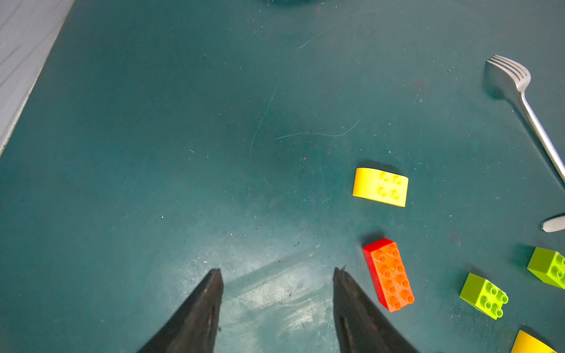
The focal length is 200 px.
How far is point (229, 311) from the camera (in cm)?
20.8
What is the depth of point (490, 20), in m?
0.284
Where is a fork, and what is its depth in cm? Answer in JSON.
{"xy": [507, 65], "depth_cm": 26.8}
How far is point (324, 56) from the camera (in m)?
0.245
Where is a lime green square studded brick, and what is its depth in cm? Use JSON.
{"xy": [481, 293], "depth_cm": 22.8}
